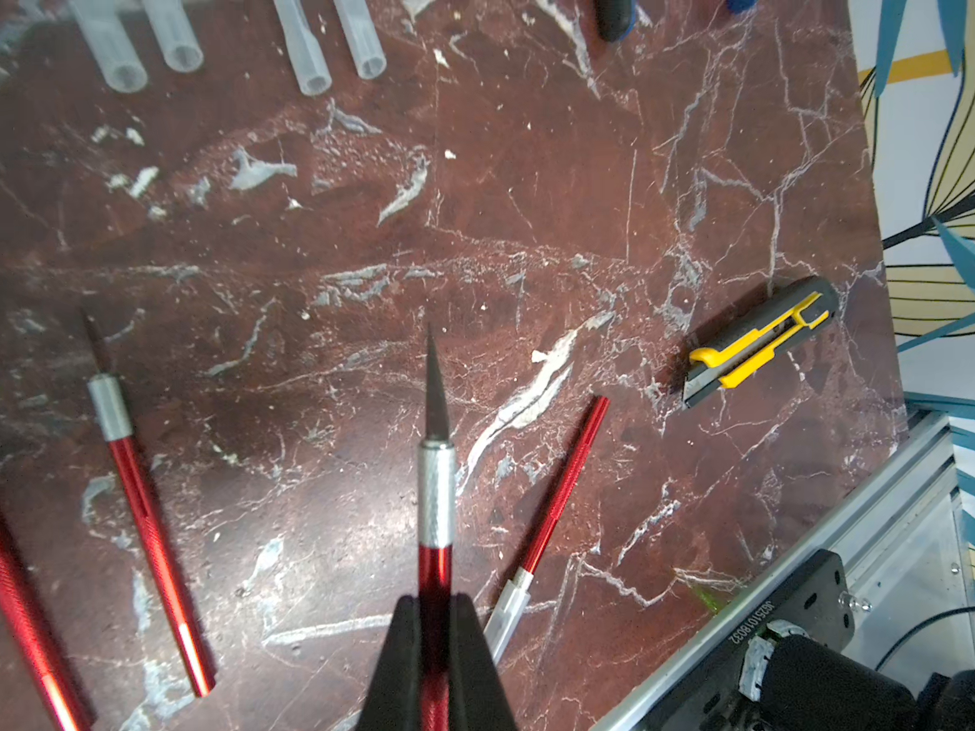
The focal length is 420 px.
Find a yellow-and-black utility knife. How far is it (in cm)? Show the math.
Position in the image: (803, 305)
Edges: (740, 319), (769, 361)
Span in pixels = √((769 − 740)² + (361 − 319)²) = 51 px
True span ≈ 3.3 cm
Distance = focal length × true span ÷ span in pixels = 420 × 3.3 ÷ 51 = 27.2 cm
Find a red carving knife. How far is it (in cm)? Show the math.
Position in the image: (103, 383)
Edges: (94, 360), (204, 696)
Span in pixels = √((204 − 94)² + (696 − 360)²) = 354 px
True span ≈ 12.1 cm
Distance = focal length × true span ÷ span in pixels = 420 × 12.1 ÷ 354 = 14.4 cm
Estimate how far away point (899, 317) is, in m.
0.40
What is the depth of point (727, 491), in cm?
27.8
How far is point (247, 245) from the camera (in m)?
0.16
